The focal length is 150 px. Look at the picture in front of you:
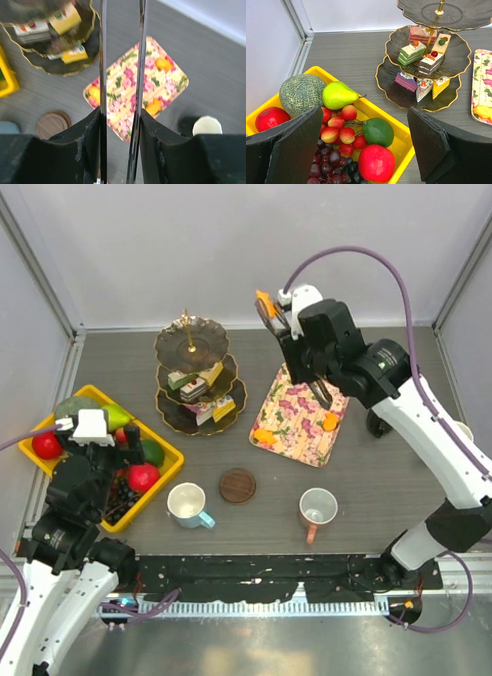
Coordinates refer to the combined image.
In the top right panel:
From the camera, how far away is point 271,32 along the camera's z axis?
489 millimetres

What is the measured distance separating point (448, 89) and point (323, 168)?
38.5 centimetres

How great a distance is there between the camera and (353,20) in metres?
0.64

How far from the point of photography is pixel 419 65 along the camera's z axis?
316 mm

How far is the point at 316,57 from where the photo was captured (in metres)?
0.57

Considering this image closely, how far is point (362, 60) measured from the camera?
1.803 ft

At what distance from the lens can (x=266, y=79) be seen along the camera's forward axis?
466 millimetres

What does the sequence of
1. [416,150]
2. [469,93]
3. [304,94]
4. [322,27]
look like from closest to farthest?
[416,150]
[304,94]
[469,93]
[322,27]

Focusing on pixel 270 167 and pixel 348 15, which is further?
pixel 348 15

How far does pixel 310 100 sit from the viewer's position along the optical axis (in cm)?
35.3

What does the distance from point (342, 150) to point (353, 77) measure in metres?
0.25

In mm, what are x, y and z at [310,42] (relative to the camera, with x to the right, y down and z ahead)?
(-246, -211, 631)

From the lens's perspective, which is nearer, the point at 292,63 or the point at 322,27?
the point at 292,63

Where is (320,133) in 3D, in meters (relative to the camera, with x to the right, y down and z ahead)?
(-0.109, 0.091, 0.338)

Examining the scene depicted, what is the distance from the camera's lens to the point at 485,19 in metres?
0.25

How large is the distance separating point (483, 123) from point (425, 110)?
0.15m

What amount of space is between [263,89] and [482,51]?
74.0cm
